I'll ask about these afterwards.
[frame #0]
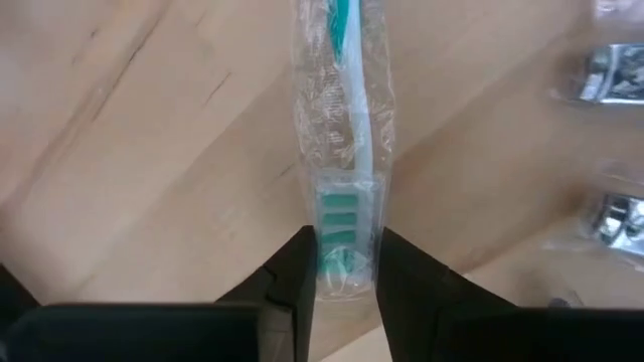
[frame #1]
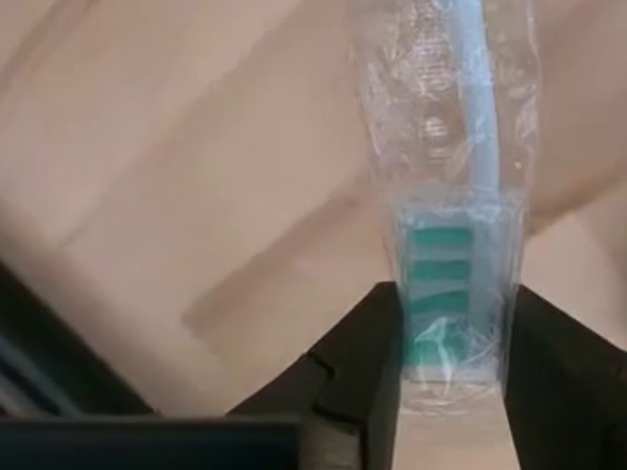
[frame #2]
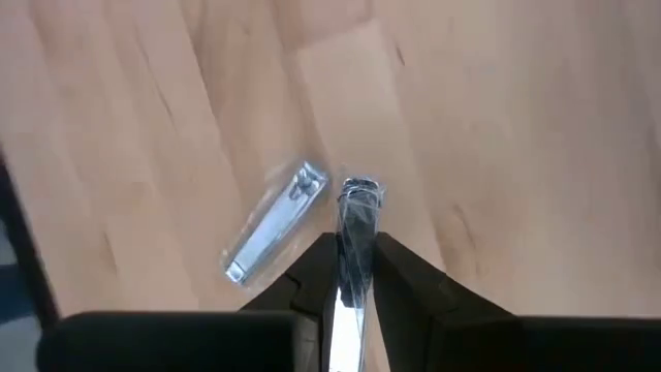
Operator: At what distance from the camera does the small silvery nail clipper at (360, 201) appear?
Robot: roughly 0.099m
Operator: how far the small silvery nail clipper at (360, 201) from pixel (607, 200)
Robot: roughly 0.110m
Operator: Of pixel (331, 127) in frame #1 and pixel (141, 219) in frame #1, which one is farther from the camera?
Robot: pixel (141, 219) in frame #1
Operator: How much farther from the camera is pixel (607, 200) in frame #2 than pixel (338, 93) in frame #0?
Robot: 0.047m
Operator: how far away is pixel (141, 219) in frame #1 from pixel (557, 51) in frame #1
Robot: roughly 0.126m
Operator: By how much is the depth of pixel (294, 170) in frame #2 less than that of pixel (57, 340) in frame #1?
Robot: 0.036m
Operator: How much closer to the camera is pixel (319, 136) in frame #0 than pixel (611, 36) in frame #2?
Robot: 0.037m
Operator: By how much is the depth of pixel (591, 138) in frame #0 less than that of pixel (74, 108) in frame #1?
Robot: 0.083m
